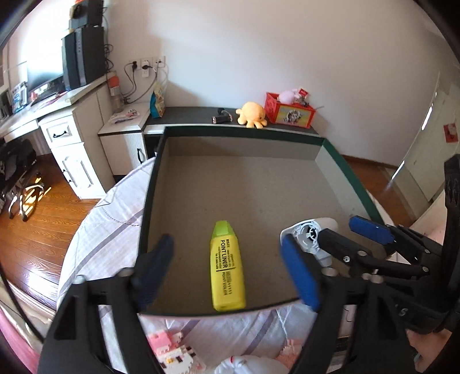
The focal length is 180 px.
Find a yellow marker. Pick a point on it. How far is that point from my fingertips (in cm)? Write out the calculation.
Where the fingertips would meet: pixel (225, 235), depth ≈ 13.1 cm
Yellow marker: pixel (227, 270), depth ≈ 13.7 cm
Forward = object depth - fingertip depth = 13.7 - 13.1 = 0.6 cm
Right of the fingertips ≈ 0.1 cm
Down from the fingertips ≈ 3.3 cm
Distance = sqrt(forward^2 + right^2 + down^2) = sqrt(0.6^2 + 0.1^2 + 3.3^2) = 3.4 cm
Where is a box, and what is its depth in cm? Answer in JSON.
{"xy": [149, 201], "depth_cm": 16.0}
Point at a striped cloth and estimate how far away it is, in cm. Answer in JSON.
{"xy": [109, 230], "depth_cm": 17.7}
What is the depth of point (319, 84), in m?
1.085
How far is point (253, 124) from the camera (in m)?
1.002
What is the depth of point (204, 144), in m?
0.266
